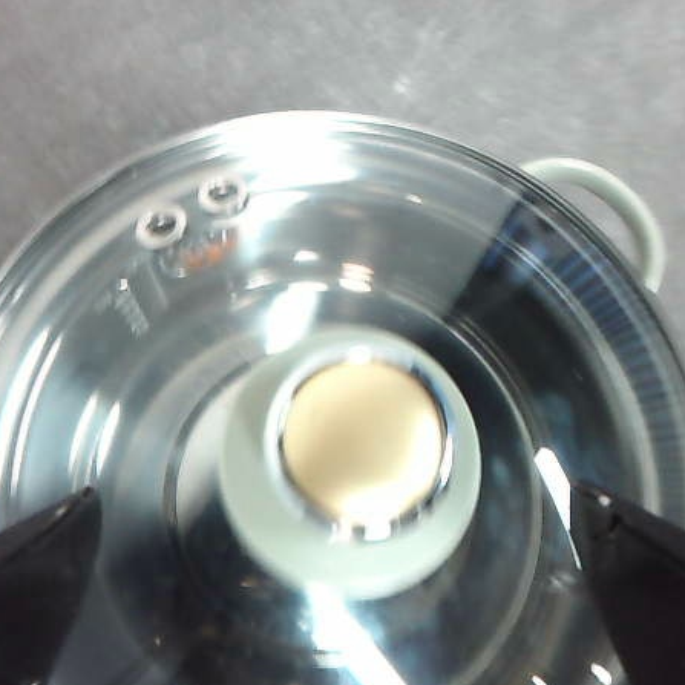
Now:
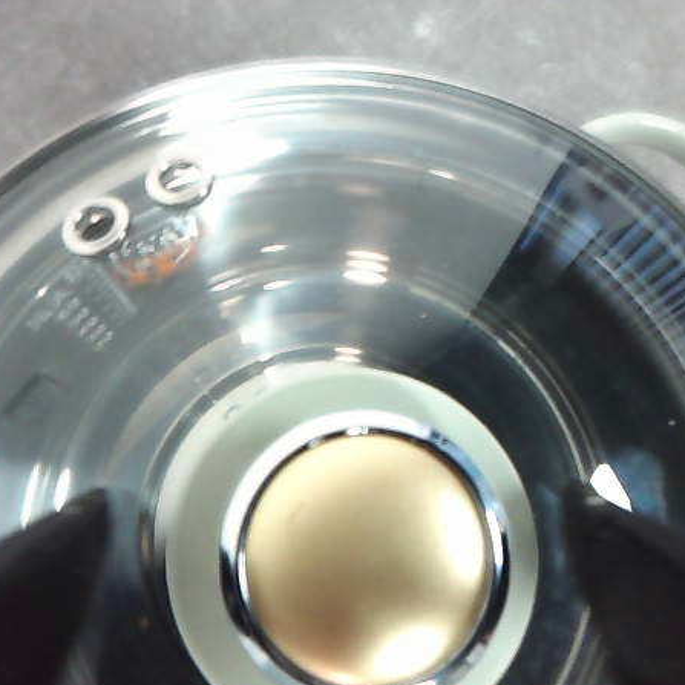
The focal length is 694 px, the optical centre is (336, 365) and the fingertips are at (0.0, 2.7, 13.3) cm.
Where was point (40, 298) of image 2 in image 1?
[113, 284]
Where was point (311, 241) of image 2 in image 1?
[315, 252]
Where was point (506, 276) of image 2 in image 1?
[472, 290]
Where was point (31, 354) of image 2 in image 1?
[94, 330]
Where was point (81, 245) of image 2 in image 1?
[150, 241]
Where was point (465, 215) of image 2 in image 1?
[437, 235]
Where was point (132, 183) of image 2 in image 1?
[188, 196]
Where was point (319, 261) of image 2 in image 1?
[319, 270]
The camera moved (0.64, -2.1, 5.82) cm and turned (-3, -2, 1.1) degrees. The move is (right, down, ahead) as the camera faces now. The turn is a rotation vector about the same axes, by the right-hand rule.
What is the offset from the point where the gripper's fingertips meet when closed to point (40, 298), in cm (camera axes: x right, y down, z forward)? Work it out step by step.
Match in image 1: (113, 284)
Lens distortion: small
With the camera's turn undone = (113, 284) rotated by (3, 2, -1.1) degrees = (136, 252)
Parallax in x = 136 - 40 = 96 px
Pixels from centre = 136 - 336 = -200 px
Depth = (focal length · move right - pixels from centre · move ahead) / parallax = (694 · 0.64 - (-200) · 5.82) / 96 = (444.16 - (-1164)) / 96 = 1608.16 / 96 = 16.8 cm
Right of the camera = (x - centre x) · depth / focal length = (40 - 336) · 16.8 / 694 = -7.2 cm
Down from the camera = (y - centre y) · depth / focal length = (298 - 365) · 16.8 / 694 = -1.6 cm
Offset = (right, down, depth) - fingertips = (-7.2, -1.6, 16.8) - (0.0, 2.7, 13.3) = (-7.2, -4.3, 3.5) cm
Would closing now pinch that exact spot? no
